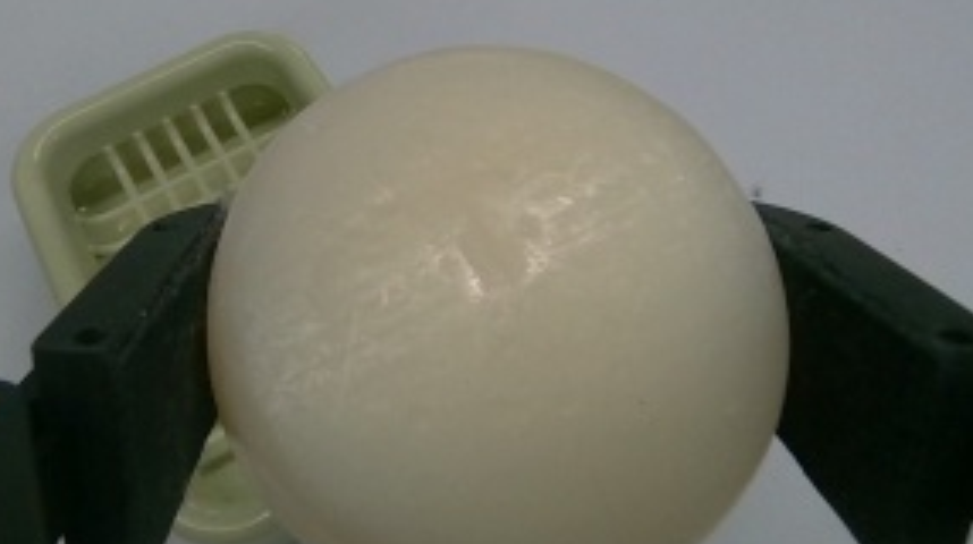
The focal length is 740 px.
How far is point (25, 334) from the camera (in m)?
0.201
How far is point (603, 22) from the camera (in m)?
0.253
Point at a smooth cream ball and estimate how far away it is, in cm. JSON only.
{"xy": [498, 334], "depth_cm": 7.2}
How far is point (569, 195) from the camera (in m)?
0.076
